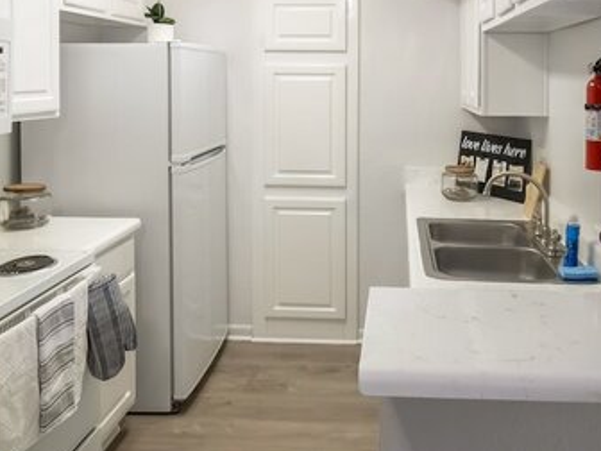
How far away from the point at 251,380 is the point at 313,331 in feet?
2.61

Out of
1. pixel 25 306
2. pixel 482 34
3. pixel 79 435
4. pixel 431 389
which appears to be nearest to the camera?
pixel 431 389

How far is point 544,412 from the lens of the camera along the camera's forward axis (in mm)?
1378

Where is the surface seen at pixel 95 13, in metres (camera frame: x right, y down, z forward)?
(-0.87, -0.90, 4.04)

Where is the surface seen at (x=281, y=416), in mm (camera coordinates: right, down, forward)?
(-83, 844, 4162)

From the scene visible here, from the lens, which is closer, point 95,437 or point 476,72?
point 95,437

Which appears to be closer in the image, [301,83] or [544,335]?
[544,335]

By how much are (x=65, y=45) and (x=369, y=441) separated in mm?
2072

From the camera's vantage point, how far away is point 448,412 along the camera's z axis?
1.39 meters

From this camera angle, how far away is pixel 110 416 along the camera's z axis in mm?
3537

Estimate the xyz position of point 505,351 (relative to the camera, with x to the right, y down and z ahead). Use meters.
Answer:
(0.29, 0.18, 1.34)

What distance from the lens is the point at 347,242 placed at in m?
5.34

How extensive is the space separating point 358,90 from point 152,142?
5.36 ft

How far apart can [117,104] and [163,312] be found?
0.91 meters

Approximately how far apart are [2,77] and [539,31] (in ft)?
7.39

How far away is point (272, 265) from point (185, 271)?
1252 millimetres

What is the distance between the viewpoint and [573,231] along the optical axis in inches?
100

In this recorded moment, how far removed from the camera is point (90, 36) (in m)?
4.74

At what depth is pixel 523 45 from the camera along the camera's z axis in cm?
401

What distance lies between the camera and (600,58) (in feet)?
10.0

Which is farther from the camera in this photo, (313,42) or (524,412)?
(313,42)

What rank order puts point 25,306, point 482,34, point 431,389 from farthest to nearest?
point 482,34
point 25,306
point 431,389

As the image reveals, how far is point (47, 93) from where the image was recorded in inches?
138
